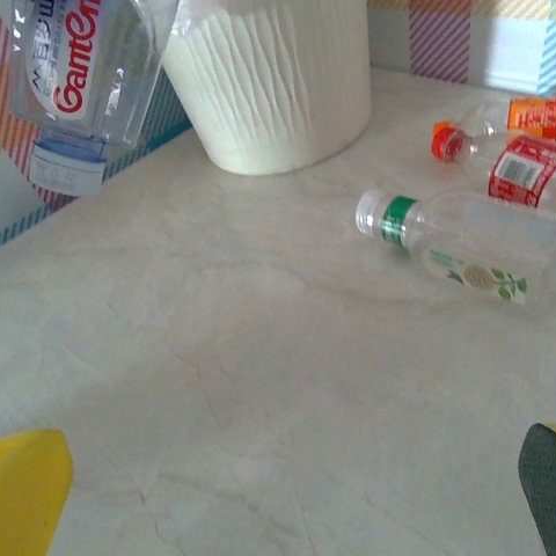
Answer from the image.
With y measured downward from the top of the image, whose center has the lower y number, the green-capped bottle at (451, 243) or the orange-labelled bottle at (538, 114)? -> The orange-labelled bottle.
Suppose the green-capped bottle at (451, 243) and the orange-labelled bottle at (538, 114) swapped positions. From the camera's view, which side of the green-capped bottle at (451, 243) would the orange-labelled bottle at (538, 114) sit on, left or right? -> Left.
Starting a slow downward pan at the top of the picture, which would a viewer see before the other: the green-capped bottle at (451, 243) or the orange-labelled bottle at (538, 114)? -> The orange-labelled bottle.
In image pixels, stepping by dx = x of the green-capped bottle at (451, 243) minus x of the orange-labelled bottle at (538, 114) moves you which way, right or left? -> Left.
